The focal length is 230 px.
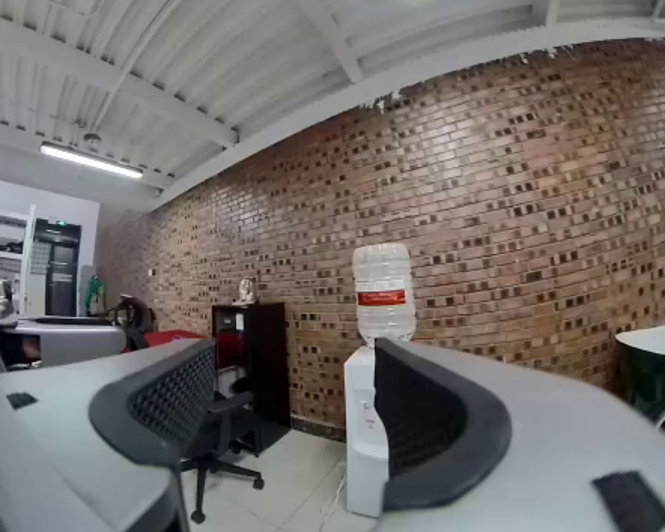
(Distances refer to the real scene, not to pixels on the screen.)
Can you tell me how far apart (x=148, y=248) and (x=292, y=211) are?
276.8cm

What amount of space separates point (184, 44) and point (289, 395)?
2.807 meters

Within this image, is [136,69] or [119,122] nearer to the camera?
[136,69]

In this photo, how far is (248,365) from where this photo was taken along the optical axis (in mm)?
1347

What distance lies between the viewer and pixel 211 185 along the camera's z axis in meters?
2.172

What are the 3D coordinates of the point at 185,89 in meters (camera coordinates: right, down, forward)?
(-1.242, -1.511, 1.326)

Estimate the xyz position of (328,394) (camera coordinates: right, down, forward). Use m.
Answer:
(-0.005, 0.922, 1.578)

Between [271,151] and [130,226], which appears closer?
[271,151]

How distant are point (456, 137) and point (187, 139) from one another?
2.640m

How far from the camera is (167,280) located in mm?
2502

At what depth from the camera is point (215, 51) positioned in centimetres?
107.1

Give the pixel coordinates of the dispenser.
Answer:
[361, 456]

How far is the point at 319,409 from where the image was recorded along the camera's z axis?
5.256ft

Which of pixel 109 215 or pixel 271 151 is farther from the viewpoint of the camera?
pixel 109 215

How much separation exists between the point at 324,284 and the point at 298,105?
172.2cm

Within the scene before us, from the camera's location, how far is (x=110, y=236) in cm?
392.5

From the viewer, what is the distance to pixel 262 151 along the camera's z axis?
1.869 meters

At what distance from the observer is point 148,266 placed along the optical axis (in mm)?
2796
